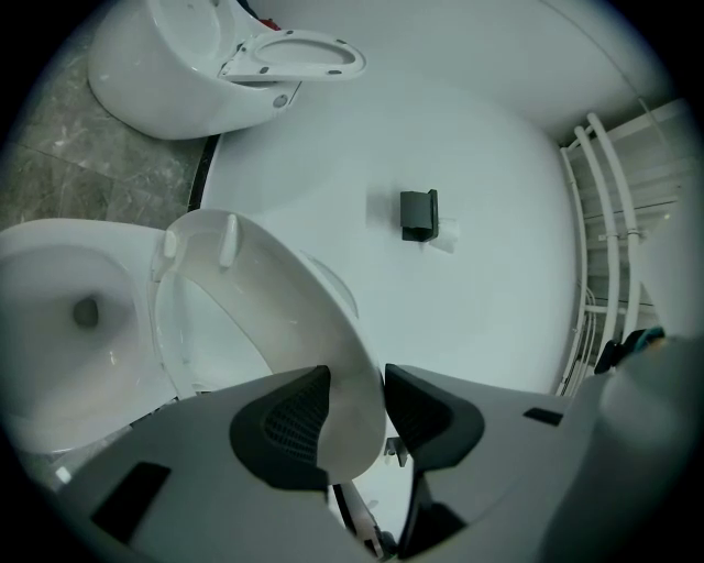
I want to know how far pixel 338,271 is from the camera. Somewhere near 60.8 cm.
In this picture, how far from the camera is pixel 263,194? Roughly 58.5 cm.
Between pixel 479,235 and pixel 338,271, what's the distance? Roughly 63.8 cm.
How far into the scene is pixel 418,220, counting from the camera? About 51.4 cm.
